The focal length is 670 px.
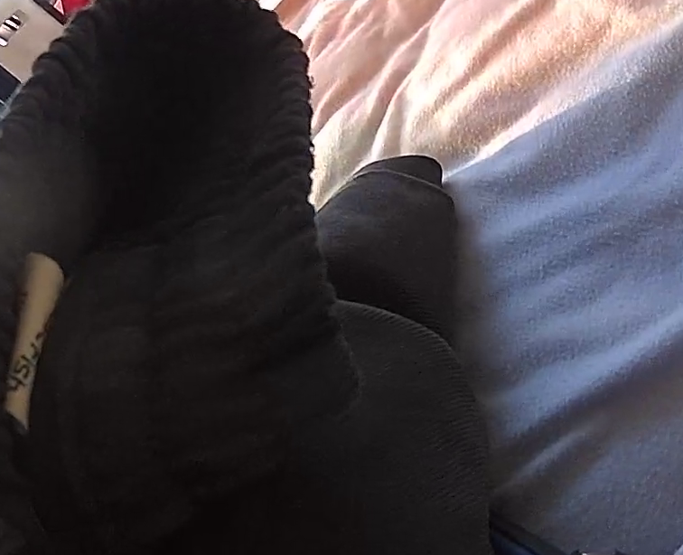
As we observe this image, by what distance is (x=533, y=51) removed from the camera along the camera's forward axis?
0.24 m

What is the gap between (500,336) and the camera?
0.579ft

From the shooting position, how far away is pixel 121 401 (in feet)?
0.33

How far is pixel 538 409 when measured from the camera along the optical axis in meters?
0.15

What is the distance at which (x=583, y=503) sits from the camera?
0.428ft

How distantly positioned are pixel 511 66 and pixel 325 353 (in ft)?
0.58

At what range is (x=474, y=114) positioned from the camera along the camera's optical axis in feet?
0.81

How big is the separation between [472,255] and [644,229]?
0.190 feet

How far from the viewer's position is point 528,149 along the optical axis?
21.0 centimetres

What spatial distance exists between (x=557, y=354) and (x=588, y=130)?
0.07 metres

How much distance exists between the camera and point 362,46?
364 mm

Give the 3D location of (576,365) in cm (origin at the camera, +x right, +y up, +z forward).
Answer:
(5.5, -1.9, 15.0)

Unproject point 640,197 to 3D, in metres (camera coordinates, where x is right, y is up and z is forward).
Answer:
(0.079, 0.023, 0.165)

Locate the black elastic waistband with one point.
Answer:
(152, 204)

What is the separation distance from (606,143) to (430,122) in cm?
9.7
